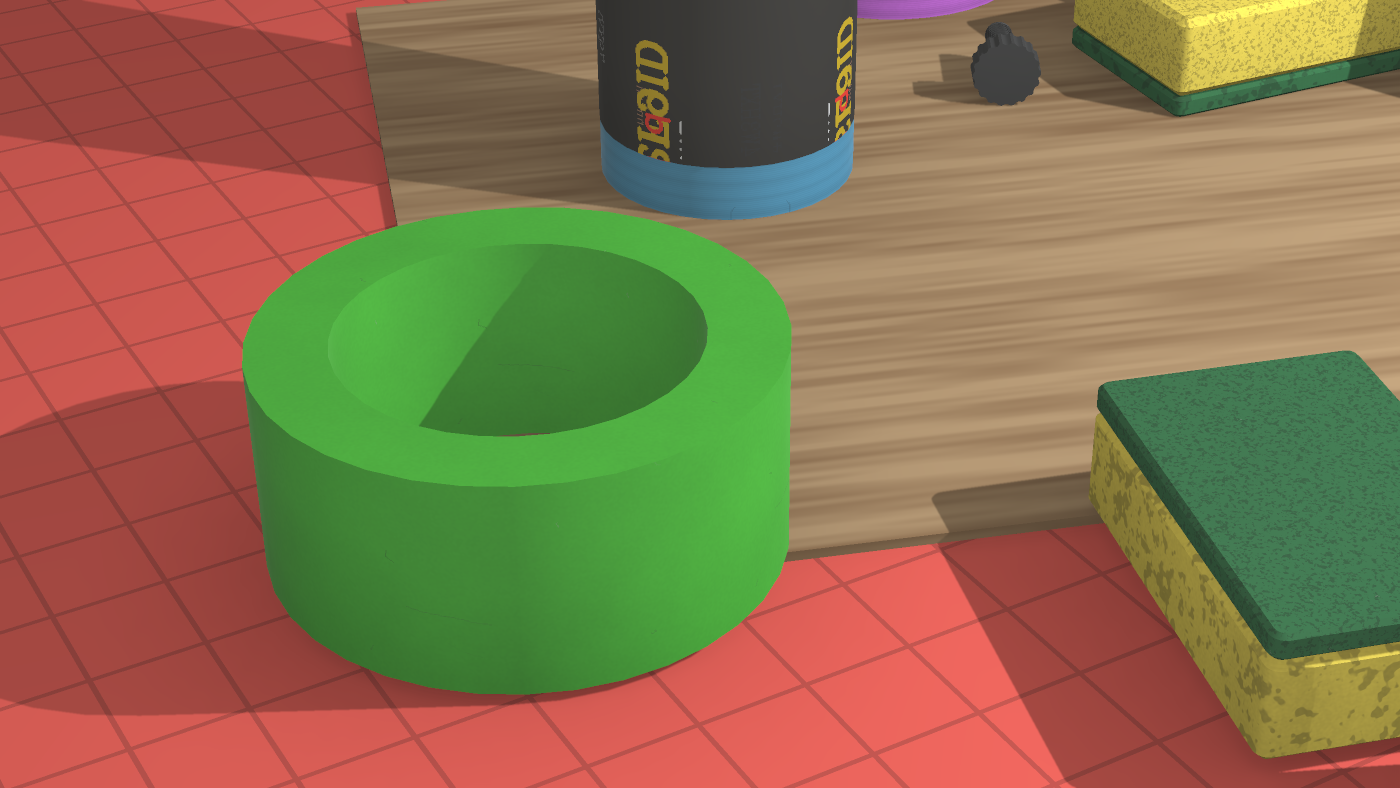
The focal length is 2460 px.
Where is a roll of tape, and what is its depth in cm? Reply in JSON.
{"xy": [530, 515], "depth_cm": 45.0}
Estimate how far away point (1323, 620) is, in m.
0.440
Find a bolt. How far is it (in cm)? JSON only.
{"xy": [1005, 66], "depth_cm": 68.6}
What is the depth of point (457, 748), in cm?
46.2
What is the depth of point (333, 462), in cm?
45.5
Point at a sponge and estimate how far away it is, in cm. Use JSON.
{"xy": [1267, 536], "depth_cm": 46.2}
